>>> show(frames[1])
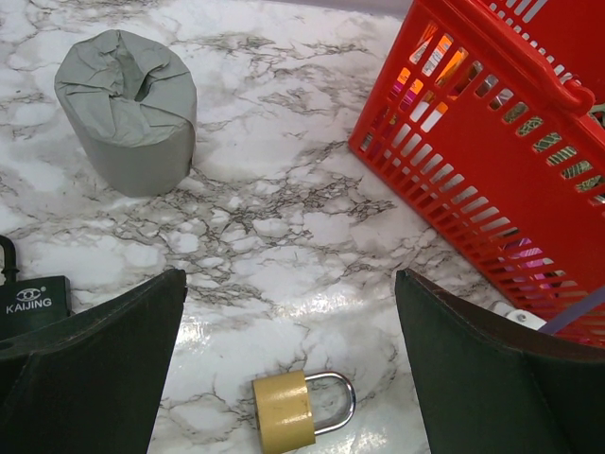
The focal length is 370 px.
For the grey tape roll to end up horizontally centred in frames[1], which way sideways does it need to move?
right
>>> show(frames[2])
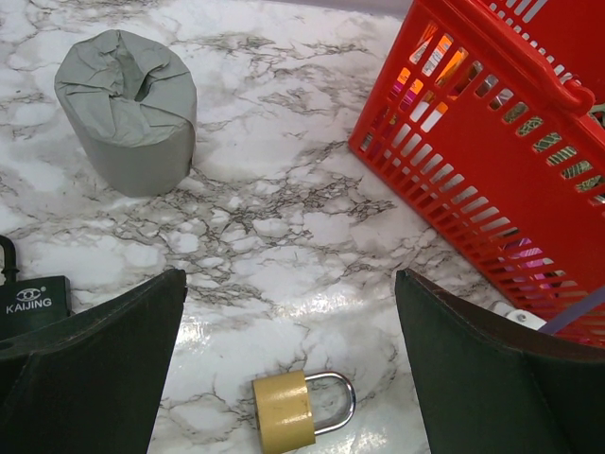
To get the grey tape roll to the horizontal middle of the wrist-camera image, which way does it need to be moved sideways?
right
